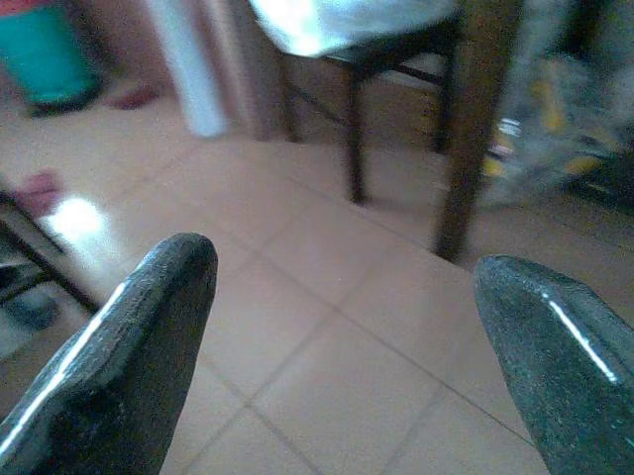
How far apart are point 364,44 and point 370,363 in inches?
26.80

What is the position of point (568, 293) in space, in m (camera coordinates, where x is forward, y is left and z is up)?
(0.072, -0.045, -0.010)

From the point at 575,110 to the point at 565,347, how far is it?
3.482 ft

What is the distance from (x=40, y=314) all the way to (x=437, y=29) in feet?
3.65

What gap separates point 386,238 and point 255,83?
0.64 m

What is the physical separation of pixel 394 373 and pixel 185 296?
79.0 cm

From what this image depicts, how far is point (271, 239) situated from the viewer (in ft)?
3.46

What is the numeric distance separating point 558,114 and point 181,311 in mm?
993

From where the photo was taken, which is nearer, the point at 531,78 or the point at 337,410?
the point at 337,410

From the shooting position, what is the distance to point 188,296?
0.265 feet

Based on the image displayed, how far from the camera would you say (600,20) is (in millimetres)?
962

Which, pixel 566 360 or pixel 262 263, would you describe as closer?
pixel 566 360

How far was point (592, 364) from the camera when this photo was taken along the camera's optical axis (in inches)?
2.41

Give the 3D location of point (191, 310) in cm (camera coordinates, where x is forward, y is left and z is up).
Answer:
(8.3, 2.7, -1.5)

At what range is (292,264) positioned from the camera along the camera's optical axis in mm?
996

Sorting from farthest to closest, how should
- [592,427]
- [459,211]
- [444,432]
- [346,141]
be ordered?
[346,141] > [459,211] > [444,432] > [592,427]

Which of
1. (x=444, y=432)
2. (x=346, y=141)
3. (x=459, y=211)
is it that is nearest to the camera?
(x=444, y=432)

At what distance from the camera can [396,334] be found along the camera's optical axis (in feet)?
2.80

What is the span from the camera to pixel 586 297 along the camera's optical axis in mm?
71

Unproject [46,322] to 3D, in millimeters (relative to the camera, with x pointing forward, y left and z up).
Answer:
(917, 632, -194)

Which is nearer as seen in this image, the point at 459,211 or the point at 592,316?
the point at 592,316

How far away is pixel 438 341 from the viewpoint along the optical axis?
837 millimetres

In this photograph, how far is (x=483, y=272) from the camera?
0.10m
